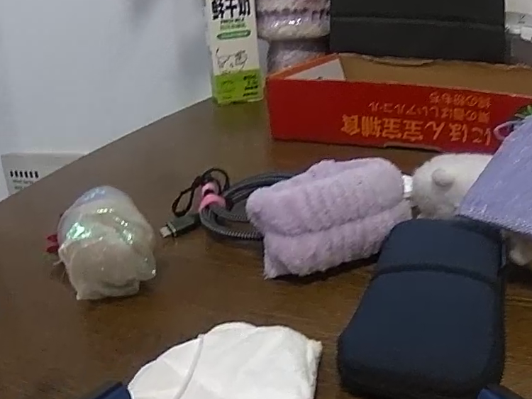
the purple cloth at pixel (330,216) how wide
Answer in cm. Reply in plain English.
Something like 8.8 cm.
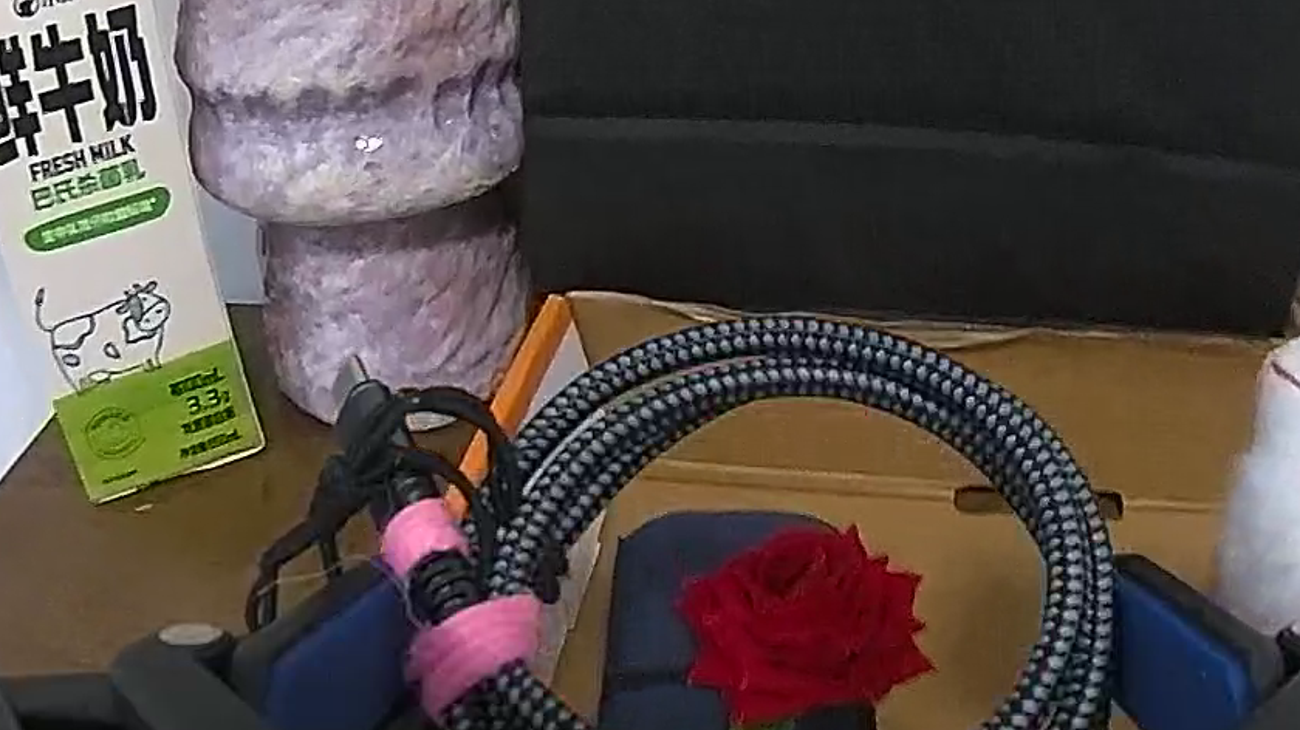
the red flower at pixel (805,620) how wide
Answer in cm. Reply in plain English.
Something like 5.2 cm.
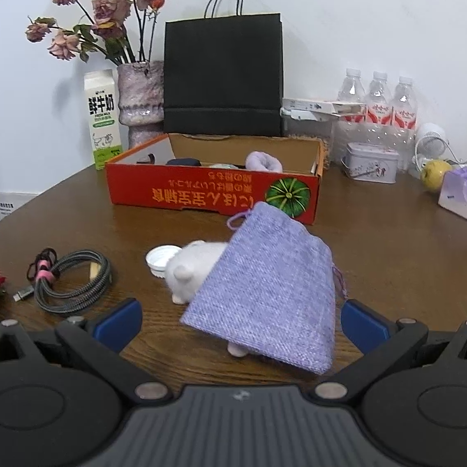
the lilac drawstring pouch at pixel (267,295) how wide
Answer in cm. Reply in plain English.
Something like 9.2 cm.
